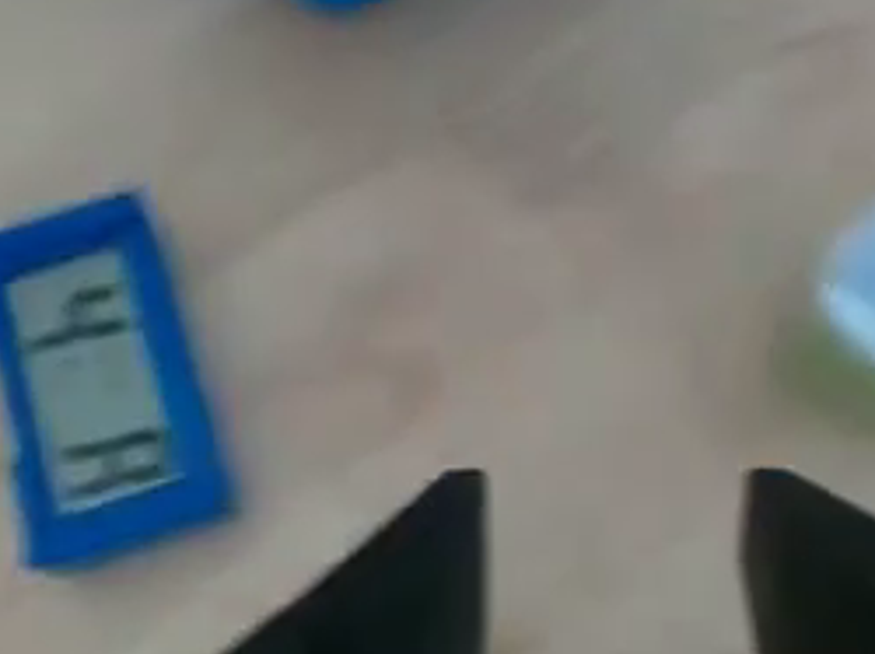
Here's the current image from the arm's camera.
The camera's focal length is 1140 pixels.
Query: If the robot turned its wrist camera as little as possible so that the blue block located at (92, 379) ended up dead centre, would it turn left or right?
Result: left
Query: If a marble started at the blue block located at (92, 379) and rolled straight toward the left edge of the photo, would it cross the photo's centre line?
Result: no
